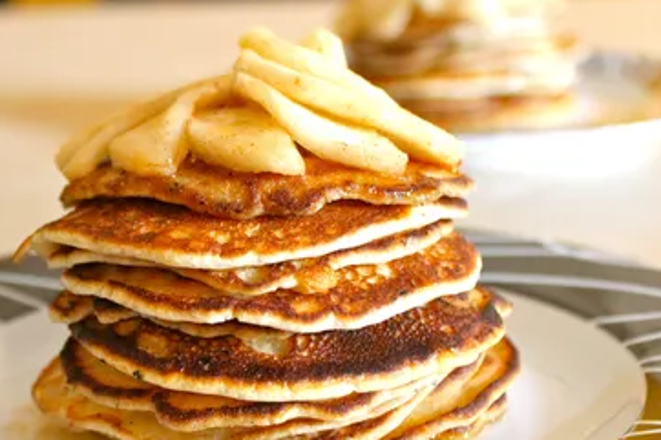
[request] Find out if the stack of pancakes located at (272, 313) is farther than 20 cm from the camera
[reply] Yes
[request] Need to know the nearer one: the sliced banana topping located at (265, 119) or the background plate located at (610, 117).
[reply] The sliced banana topping
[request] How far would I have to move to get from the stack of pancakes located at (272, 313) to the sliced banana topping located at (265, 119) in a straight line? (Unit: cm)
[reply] 5.8 cm
